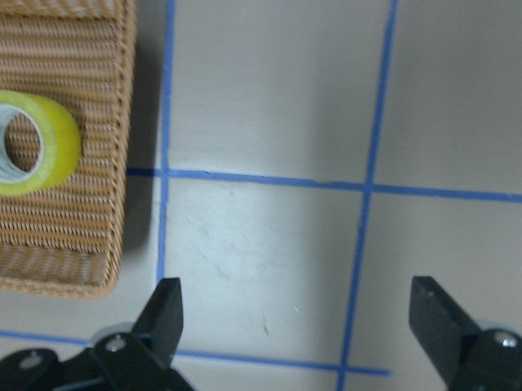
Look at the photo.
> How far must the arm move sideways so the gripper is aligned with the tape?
24.1 cm to the left.
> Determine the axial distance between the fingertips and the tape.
About 25.1 cm along the axis.
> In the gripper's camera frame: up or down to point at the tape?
Go up.
